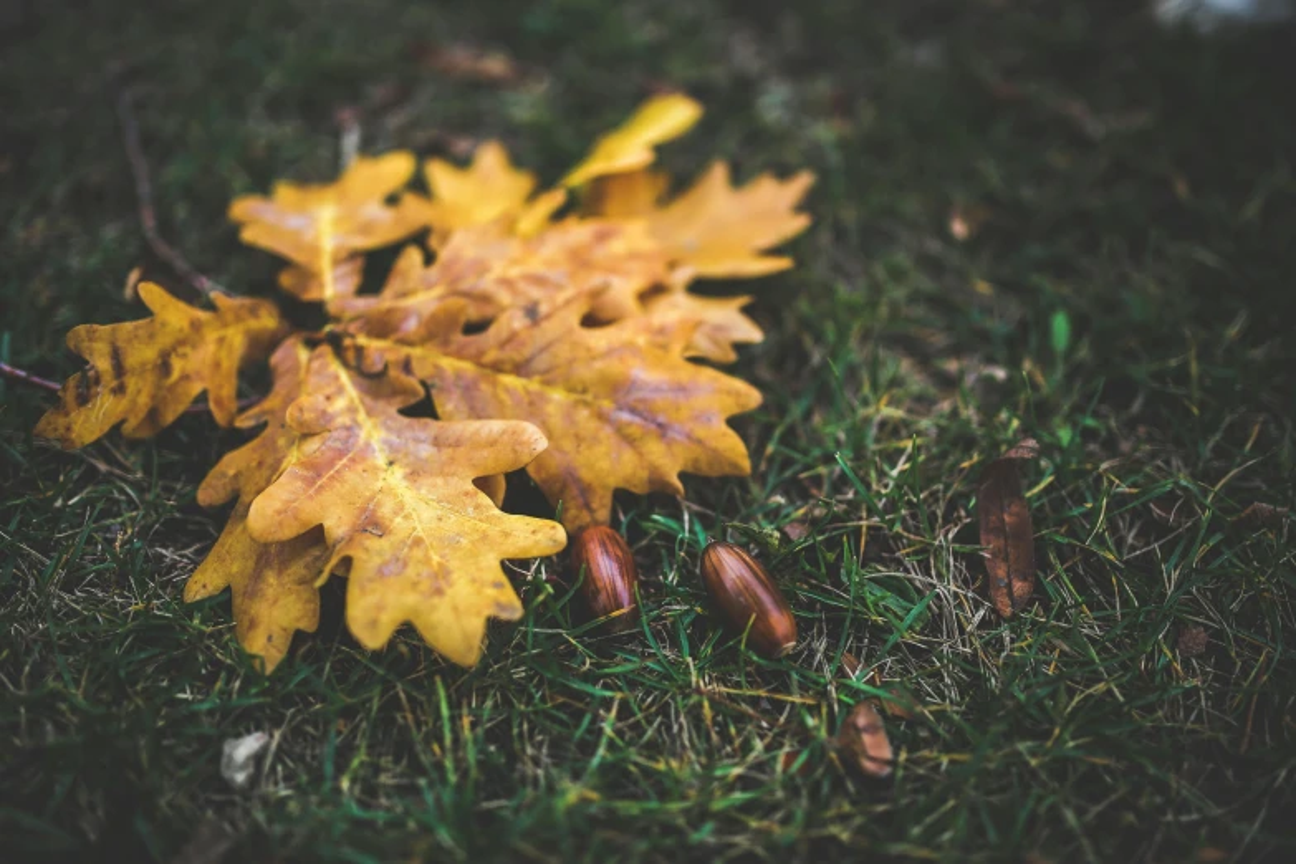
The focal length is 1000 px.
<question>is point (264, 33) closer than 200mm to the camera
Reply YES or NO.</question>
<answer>NO</answer>
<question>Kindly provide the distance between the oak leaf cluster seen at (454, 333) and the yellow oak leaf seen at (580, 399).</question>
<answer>3.3cm</answer>
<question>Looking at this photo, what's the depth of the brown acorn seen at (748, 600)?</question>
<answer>20.6cm</answer>
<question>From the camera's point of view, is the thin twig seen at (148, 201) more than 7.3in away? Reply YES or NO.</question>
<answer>YES</answer>
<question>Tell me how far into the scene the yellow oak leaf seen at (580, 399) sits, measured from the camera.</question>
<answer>22.1cm</answer>
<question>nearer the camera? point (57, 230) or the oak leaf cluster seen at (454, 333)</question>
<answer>the oak leaf cluster seen at (454, 333)</answer>
